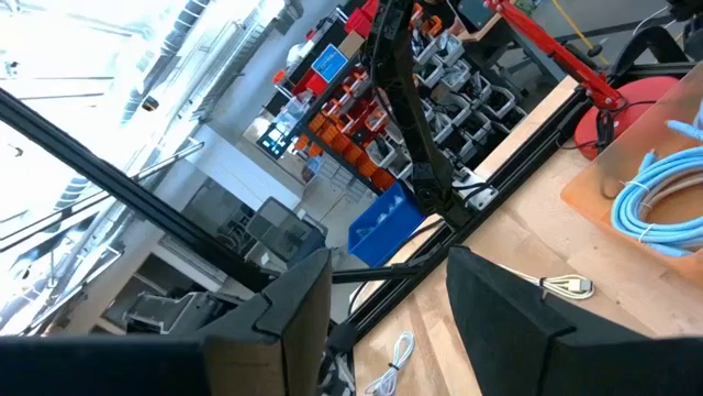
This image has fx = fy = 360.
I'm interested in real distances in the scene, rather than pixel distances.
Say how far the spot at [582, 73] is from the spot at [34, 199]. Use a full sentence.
The segment joining the spot at [582, 73] and the spot at [34, 199] has a length of 192.6 in.

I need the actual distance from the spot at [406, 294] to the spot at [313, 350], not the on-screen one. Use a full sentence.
In the real scene, the spot at [406, 294] and the spot at [313, 350] are separated by 26.5 in, point to point.

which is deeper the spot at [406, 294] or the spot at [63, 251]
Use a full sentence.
Between the spot at [63, 251] and the spot at [406, 294], the one that lies farther from the camera is the spot at [63, 251].

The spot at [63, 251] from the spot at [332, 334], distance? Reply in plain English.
Straight-line distance, the spot at [63, 251] to the spot at [332, 334]: 209.2 in.

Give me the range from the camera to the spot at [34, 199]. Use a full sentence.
The spot at [34, 199] has a depth from the camera of 146.5 in.

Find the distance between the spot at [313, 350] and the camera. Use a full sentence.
The distance between the camera and the spot at [313, 350] comes out to 3.2 in.

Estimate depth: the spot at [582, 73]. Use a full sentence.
Looking through the camera, the spot at [582, 73] is about 20.4 in away.

